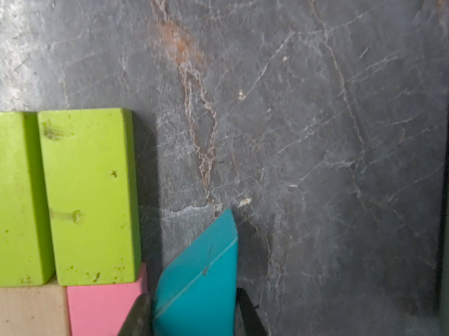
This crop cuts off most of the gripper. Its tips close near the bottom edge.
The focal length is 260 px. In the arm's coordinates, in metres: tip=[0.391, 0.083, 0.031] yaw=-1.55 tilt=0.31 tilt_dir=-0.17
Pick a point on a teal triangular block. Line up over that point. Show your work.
Teal triangular block: at (200, 305)
Spot straight below the gripper: (189, 316)
Error right in the image ≈ 0.002 m
Error up in the image ≈ 0.013 m
Image right, in the arm's axes = (cos(yaw), sin(yaw)) = (cos(-1.55), sin(-1.55)) = (0.021, -1.000)
Image up, in the arm's axes = (-sin(yaw), cos(yaw)) = (1.000, 0.021)
Move = error right × image right + error up × image up = 0.002 × (0.021, -1.000) + 0.013 × (1.000, 0.021) = (0.013, -0.002) m
Target = tip + move = (0.391, 0.083) + (0.013, -0.002) = (0.404, 0.081) m
Distance to move = √(0.013² + (-0.002)²) = 0.013 m
Lined up before moving (within 0.02 m)? 0.013 < 0.02, so yes
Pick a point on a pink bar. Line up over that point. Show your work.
Pink bar: at (99, 325)
Spot straight below the gripper: (189, 316)
Error right in the image ≈ -0.034 m
Error up in the image ≈ -0.008 m
Image right, in the arm's axes = (cos(yaw), sin(yaw)) = (cos(-1.55), sin(-1.55)) = (0.021, -1.000)
Image up, in the arm's axes = (-sin(yaw), cos(yaw)) = (1.000, 0.021)
Move = error right × image right + error up × image up = -0.034 × (0.021, -1.000) + (-0.008) × (1.000, 0.021) = (-0.009, 0.034) m
Target = tip + move = (0.391, 0.083) + (-0.009, 0.034) = (0.382, 0.117) m
Distance to move = √((-0.009)² + 0.034²) = 0.035 m
Lined up before moving (within 0.02 m)? 0.035 ≥ 0.02, so no
